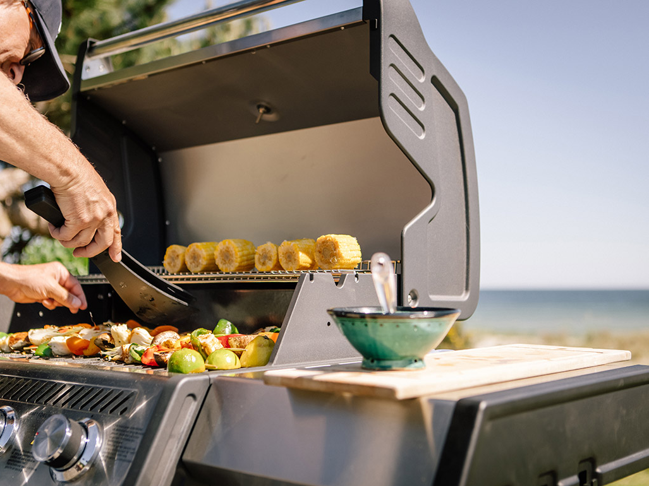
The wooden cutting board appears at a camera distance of 38.0 in.
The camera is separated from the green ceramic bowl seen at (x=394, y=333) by 36.9 in.
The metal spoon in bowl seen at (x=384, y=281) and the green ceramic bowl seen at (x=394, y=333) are 2.4 in apart.
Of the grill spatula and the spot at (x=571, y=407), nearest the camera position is the spot at (x=571, y=407).
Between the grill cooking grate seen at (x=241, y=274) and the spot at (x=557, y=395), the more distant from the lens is the grill cooking grate seen at (x=241, y=274).
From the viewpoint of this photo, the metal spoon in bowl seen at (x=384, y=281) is 37.4 in away.
